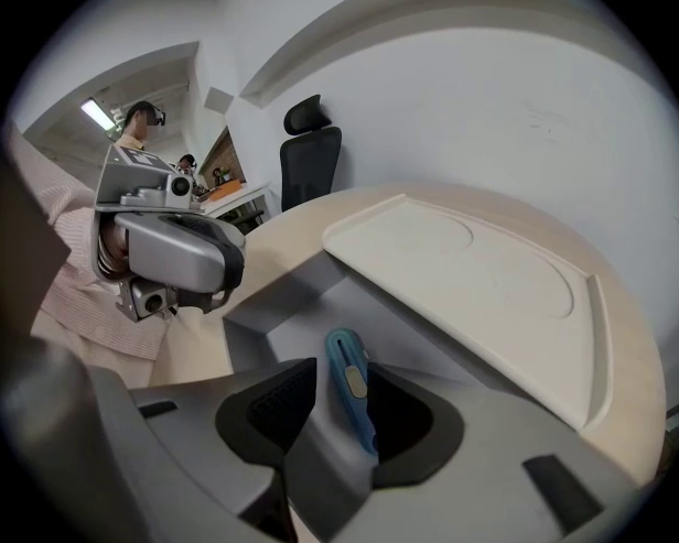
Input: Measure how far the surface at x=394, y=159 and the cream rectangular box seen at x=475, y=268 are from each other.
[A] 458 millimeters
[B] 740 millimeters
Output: B
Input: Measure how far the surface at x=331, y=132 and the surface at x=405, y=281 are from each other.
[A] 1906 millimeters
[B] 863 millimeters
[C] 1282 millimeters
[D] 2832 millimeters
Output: B
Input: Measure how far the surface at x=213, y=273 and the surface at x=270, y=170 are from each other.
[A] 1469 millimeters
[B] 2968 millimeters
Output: A
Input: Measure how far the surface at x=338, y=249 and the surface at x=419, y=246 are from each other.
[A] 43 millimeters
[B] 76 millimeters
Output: B
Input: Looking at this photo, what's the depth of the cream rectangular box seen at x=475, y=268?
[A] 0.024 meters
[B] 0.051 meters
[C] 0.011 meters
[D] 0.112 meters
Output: D
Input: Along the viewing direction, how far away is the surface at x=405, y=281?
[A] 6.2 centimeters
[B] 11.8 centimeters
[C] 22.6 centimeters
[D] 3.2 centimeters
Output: B
